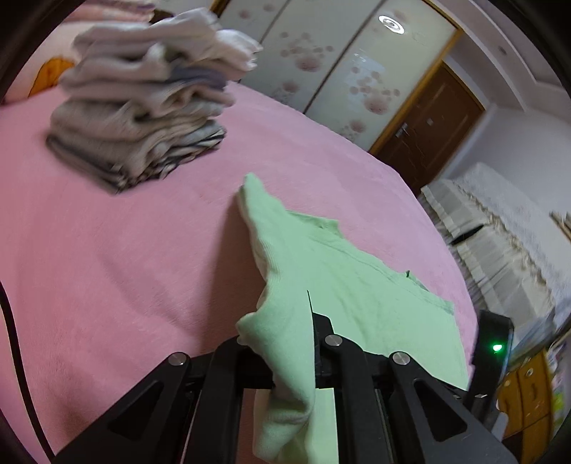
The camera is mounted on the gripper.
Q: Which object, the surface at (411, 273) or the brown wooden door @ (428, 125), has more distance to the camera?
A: brown wooden door @ (428, 125)
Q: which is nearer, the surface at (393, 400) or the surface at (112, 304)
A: surface at (393, 400)
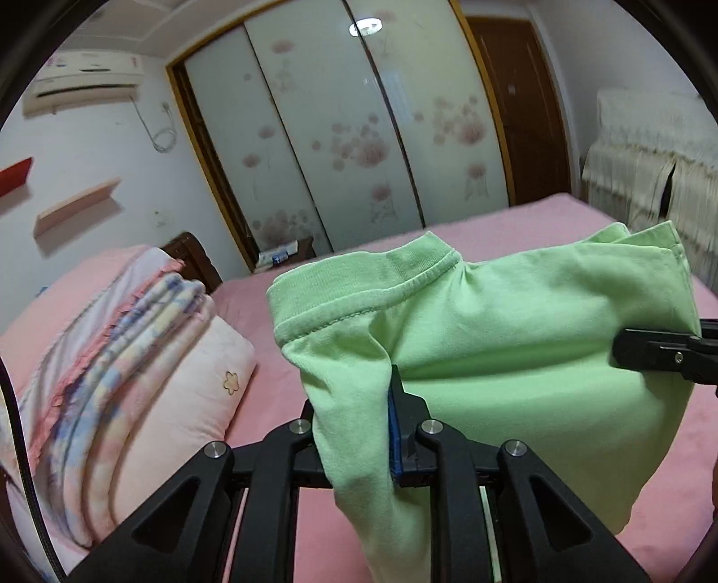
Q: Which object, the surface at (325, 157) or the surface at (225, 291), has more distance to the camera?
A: surface at (325, 157)
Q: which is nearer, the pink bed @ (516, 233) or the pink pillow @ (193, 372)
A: pink pillow
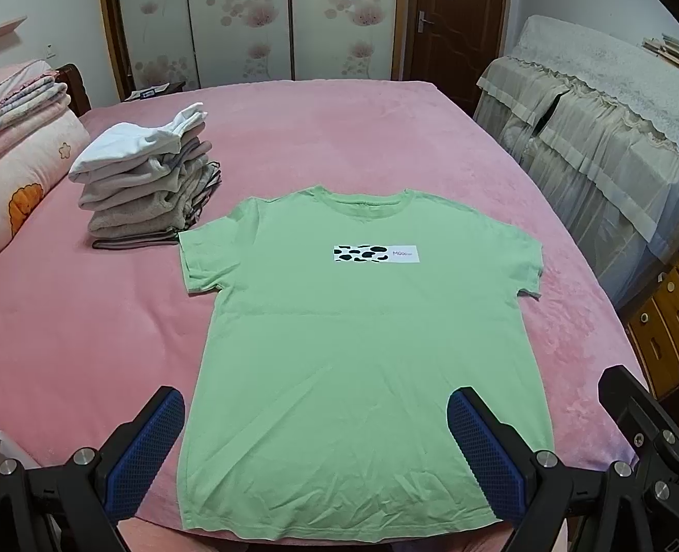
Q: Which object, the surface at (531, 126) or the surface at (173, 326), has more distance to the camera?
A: surface at (531, 126)
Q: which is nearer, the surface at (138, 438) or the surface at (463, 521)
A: surface at (138, 438)
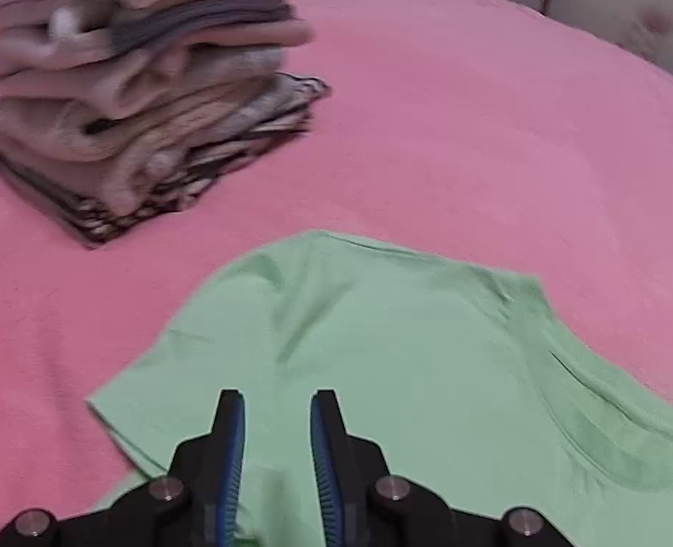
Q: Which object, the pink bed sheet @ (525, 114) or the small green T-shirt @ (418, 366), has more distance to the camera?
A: pink bed sheet
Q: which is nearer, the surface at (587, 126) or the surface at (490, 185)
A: surface at (490, 185)
